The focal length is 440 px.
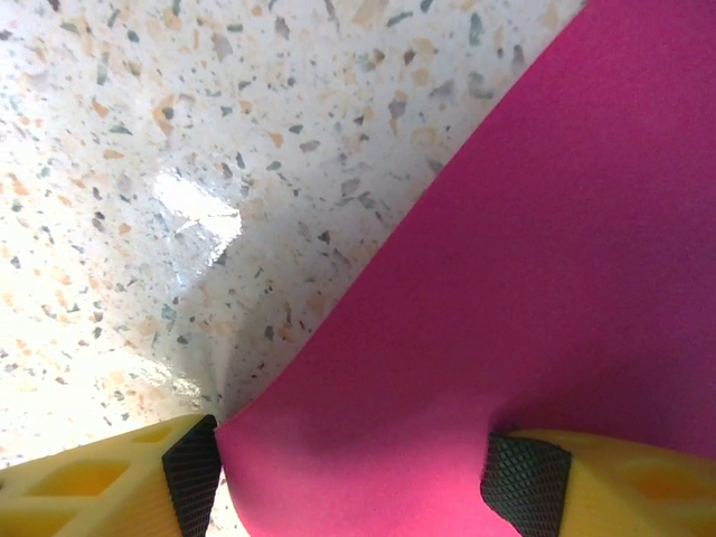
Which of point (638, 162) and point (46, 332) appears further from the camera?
point (46, 332)

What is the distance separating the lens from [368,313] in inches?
3.10

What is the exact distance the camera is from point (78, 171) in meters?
0.08

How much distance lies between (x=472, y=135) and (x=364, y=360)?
4.4 cm

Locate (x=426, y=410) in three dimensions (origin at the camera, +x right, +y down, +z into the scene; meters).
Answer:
(0.013, 0.027, 0.085)

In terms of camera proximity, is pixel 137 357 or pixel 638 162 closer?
pixel 638 162

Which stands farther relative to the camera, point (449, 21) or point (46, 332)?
point (46, 332)

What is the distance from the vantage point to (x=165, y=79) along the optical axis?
0.228ft

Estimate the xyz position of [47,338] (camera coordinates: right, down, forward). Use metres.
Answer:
(-0.068, 0.014, 0.094)

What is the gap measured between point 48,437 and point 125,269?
56 mm

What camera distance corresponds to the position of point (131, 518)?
0.06 metres

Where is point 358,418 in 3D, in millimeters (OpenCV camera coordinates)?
(0, 29, 87)

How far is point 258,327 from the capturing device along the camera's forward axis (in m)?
0.09

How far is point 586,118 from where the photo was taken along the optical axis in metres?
0.06

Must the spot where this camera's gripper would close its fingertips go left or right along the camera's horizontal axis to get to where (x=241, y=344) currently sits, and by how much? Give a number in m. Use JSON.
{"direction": "left", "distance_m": 0.025}

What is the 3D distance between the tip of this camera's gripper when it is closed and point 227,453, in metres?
0.03

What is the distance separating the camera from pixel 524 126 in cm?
6.5

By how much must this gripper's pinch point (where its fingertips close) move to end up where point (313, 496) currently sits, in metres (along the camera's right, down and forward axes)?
(-0.011, 0.014, 0.002)

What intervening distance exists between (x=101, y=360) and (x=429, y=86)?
0.284 ft

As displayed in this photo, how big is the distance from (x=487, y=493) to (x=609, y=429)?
0.03 metres

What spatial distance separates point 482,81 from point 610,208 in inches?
1.09

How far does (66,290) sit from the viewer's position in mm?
89

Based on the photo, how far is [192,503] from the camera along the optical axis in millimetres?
81
